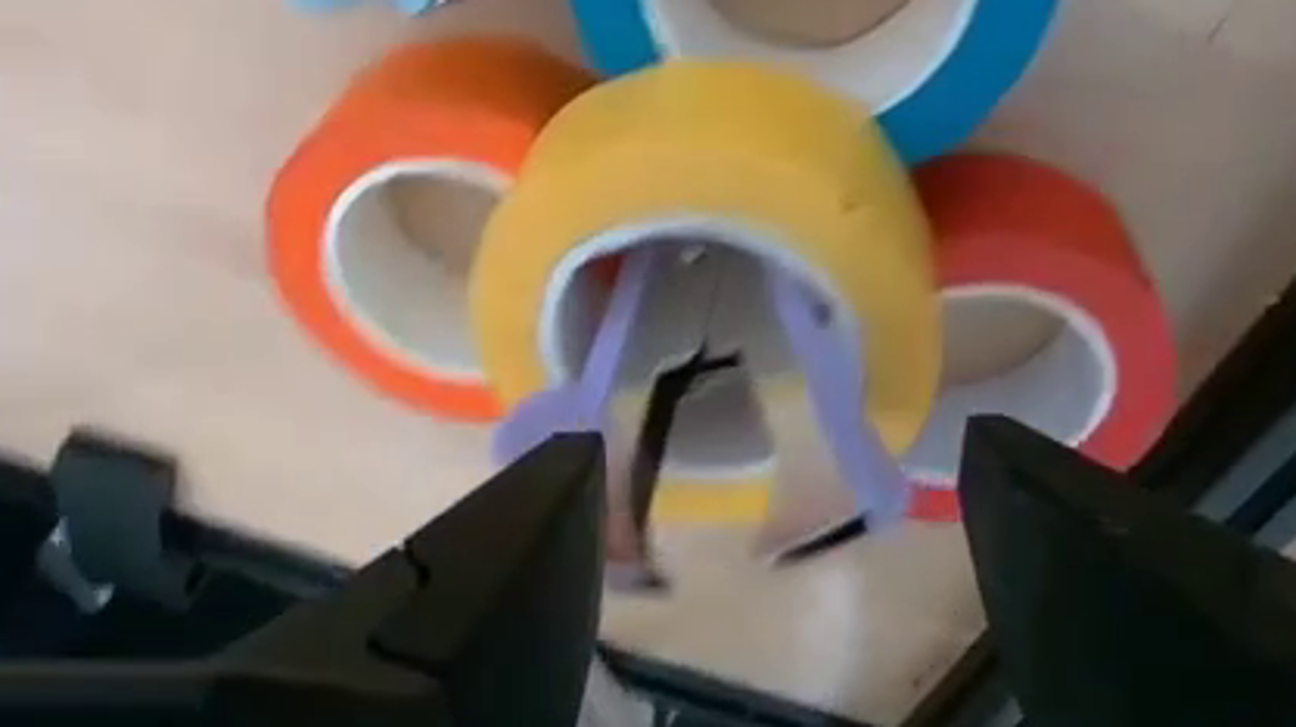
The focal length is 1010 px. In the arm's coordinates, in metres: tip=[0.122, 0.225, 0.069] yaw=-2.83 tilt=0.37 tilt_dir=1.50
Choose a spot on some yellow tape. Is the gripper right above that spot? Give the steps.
Yellow tape: pixel (707, 281)
Going straight down, the gripper lands at: (787, 390)
Gap right in the image: about -0.012 m
Gap up in the image: about 0.003 m
Image right, in the arm's axes = (cos(yaw), sin(yaw)) = (cos(-2.83), sin(-2.83)) = (-0.952, -0.307)
Image up, in the arm's axes = (-sin(yaw), cos(yaw)) = (0.307, -0.952)
Move = gap right * image right + gap up * image up = -0.012 * (-0.952, -0.307) + 0.003 * (0.307, -0.952) = (0.012, 0.001) m
Target = tip + move = (0.122, 0.225) + (0.012, 0.001) = (0.134, 0.226) m
Length of the move = sqrt(0.012^2 + 0.001^2) = 0.012 m
Lined up (within 0.02 m)? 0.012 < 0.02, so yes
